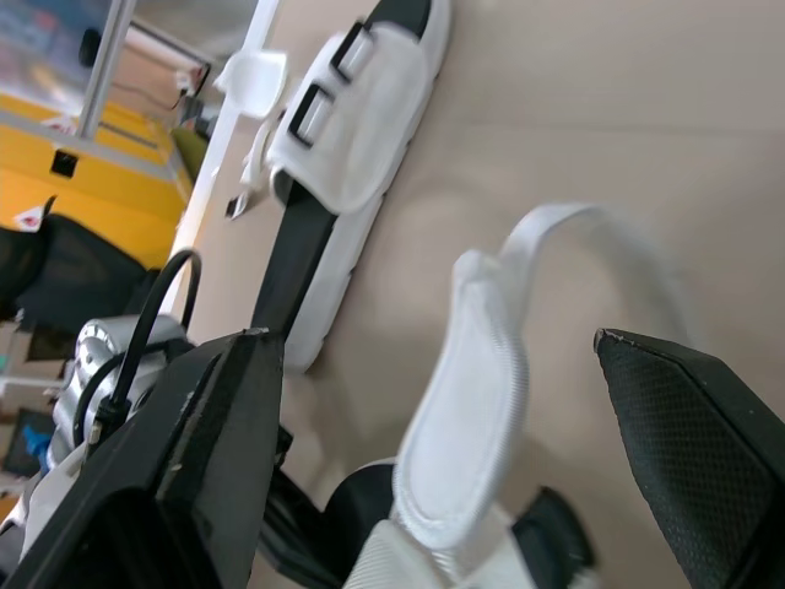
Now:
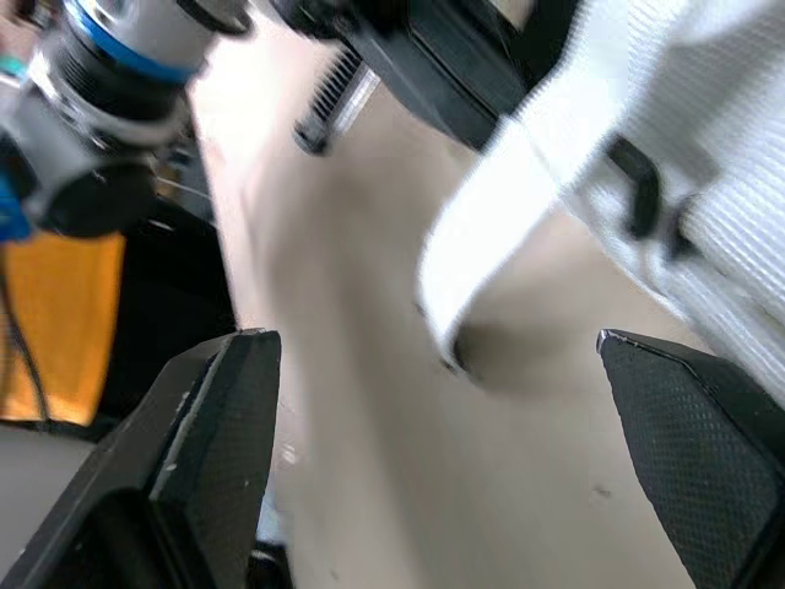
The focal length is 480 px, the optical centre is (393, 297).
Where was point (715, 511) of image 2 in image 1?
on the gripper
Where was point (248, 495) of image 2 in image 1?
on the gripper
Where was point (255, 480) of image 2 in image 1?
on the gripper
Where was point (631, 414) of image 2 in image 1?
on the gripper
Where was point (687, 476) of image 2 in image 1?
on the gripper
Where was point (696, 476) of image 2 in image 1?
on the gripper
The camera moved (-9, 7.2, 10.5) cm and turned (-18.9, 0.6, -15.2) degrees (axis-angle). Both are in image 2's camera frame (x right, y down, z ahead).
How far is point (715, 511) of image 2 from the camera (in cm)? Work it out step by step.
Same point in image 1: it moves with the camera, so can't triangulate
Depth by eye ≈ 6.5 cm
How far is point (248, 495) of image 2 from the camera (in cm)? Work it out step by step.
Same point in image 1: it moves with the camera, so can't triangulate
Depth by eye ≈ 7.3 cm
